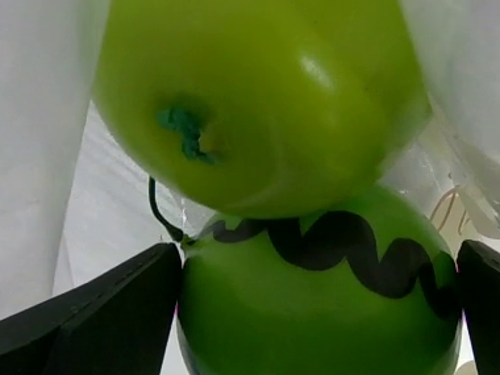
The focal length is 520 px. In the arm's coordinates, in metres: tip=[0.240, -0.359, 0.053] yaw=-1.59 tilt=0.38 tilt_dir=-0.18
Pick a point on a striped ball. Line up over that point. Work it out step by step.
Striped ball: at (313, 371)
Where the gripper would land: (317, 255)
Error right in the picture ≈ -0.003 m
Error up in the picture ≈ -0.005 m
Picture right, in the arm's axes = (cos(yaw), sin(yaw)) = (cos(-1.59), sin(-1.59)) = (-0.019, -1.000)
Picture up, in the arm's axes = (-sin(yaw), cos(yaw)) = (1.000, -0.019)
Move = error right × picture right + error up × picture up = -0.003 × (-0.019, -1.000) + (-0.005) × (1.000, -0.019) = (-0.005, 0.003) m
Goal = tip + move = (0.240, -0.359) + (-0.005, 0.003) = (0.235, -0.356) m
Length of the move = √((-0.005)² + 0.003²) = 0.006 m
Lined up to begin with (within 0.02 m)? 0.006 < 0.02, so yes
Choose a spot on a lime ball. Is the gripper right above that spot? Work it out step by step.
Lime ball: at (255, 42)
Where the gripper would land: (317, 255)
Error right in the picture ≈ -0.012 m
Error up in the picture ≈ 0.066 m
Picture right, in the arm's axes = (cos(yaw), sin(yaw)) = (cos(-1.59), sin(-1.59)) = (-0.019, -1.000)
Picture up, in the arm's axes = (-sin(yaw), cos(yaw)) = (1.000, -0.019)
Move = error right × picture right + error up × picture up = -0.012 × (-0.019, -1.000) + 0.066 × (1.000, -0.019) = (0.066, 0.011) m
Goal = tip + move = (0.240, -0.359) + (0.066, 0.011) = (0.306, -0.348) m
Length of the move = √(0.066² + 0.011²) = 0.067 m
Lined up (within 0.02 m)? 0.067 ≥ 0.02, so no
